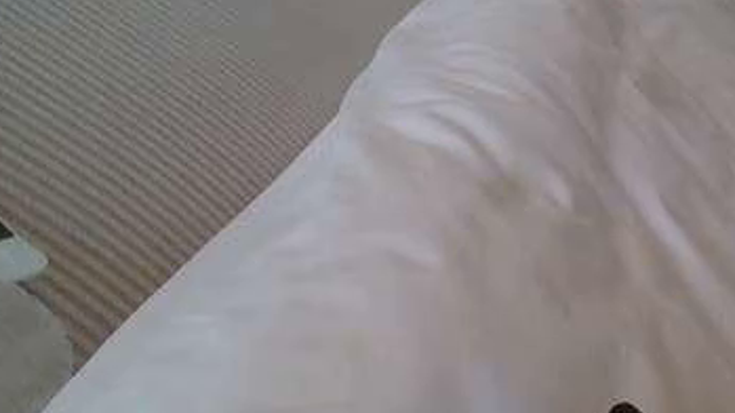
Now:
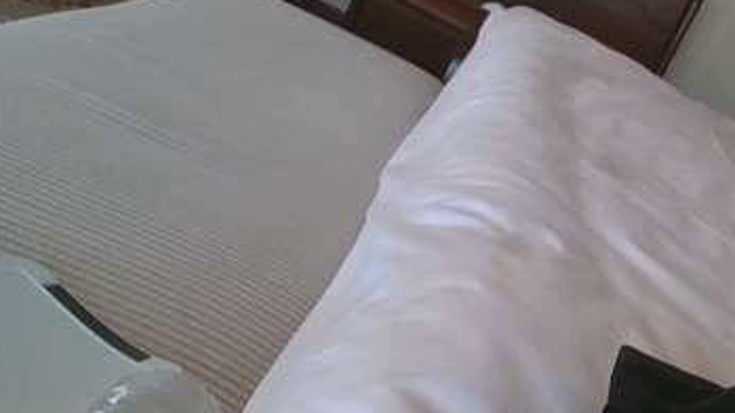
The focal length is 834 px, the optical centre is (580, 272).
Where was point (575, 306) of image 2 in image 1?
[566, 302]
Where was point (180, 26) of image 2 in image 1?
out of view
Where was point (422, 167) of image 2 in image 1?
[427, 43]
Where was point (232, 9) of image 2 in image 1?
out of view
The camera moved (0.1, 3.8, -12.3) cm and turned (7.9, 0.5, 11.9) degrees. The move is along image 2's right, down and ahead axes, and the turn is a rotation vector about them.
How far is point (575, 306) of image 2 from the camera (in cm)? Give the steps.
Match in image 1: (566, 302)
Lens distortion: small
Corrected for the turn = (566, 302) rotated by (-7.9, -0.5, -11.9) degrees = (577, 421)
Shift in y = 421 - 306 = 115 px
Pixels from centre = 421 - 272 = 149 px
Depth = (focal length · move down - pixels from centre · move ahead) / shift = (834 · 3.8 - 149 · (-12.3)) / 115 = (3169.2 - (-1832.7)) / 115 = 5001.9 / 115 = 43.5 cm
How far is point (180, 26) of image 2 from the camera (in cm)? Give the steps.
Match in image 1: out of view, so can't triangulate
Depth by eye ≈ 109.3 cm
